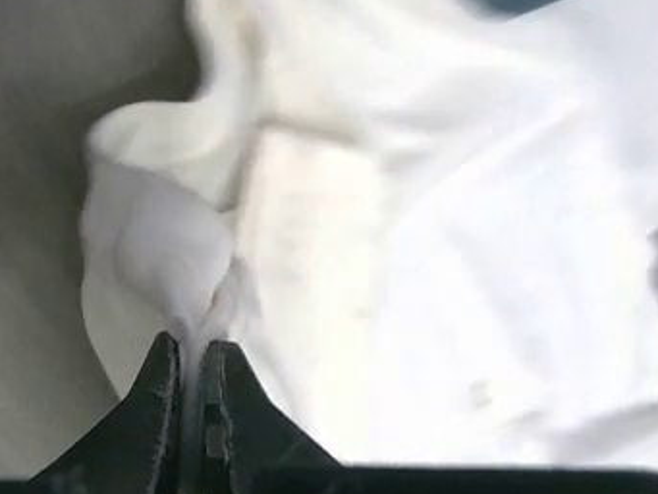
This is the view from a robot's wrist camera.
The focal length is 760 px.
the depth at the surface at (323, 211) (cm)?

29.0 cm

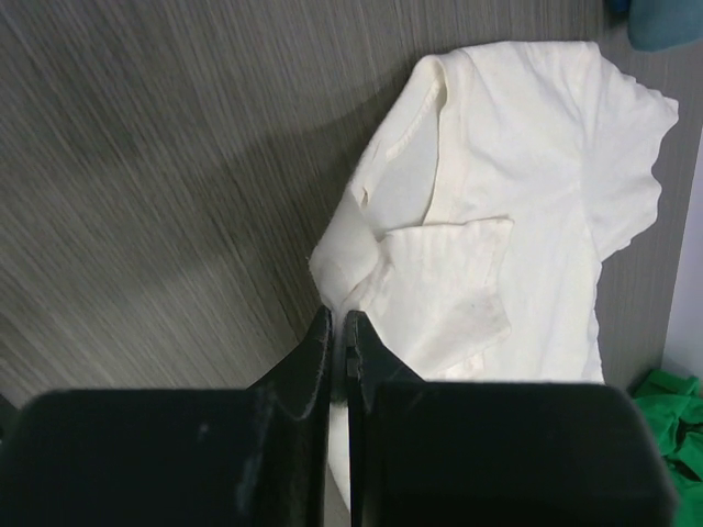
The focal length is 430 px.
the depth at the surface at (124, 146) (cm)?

18.3 cm

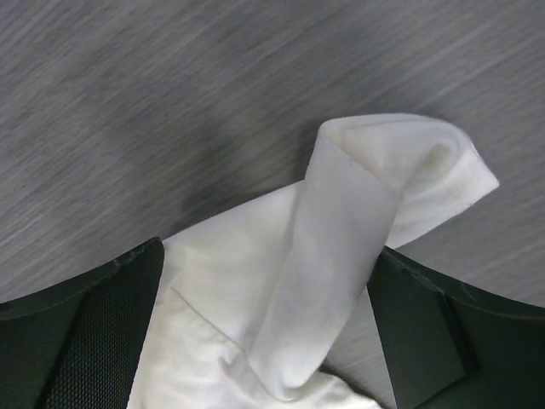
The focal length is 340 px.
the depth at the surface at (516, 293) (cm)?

16.2 cm

